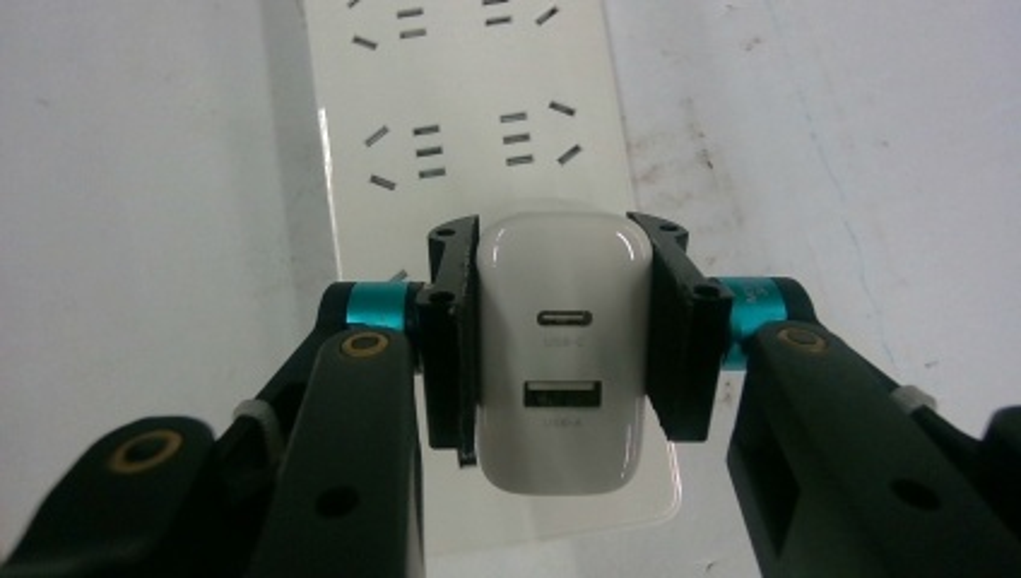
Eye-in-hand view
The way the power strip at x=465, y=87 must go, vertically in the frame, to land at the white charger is down.
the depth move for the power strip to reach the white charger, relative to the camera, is closer
